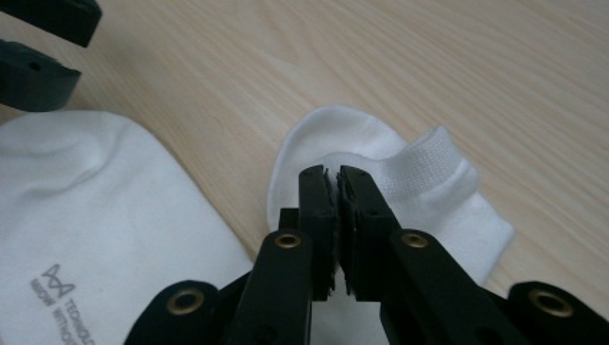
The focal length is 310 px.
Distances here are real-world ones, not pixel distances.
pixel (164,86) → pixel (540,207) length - 20.1 centimetres
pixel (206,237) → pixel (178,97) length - 8.0 centimetres
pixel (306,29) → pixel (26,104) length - 14.8 centimetres
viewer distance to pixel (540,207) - 15.2 centimetres
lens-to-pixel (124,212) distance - 12.7 centimetres
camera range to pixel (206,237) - 12.7 centimetres
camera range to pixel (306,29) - 19.6 centimetres
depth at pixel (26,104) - 10.6 centimetres
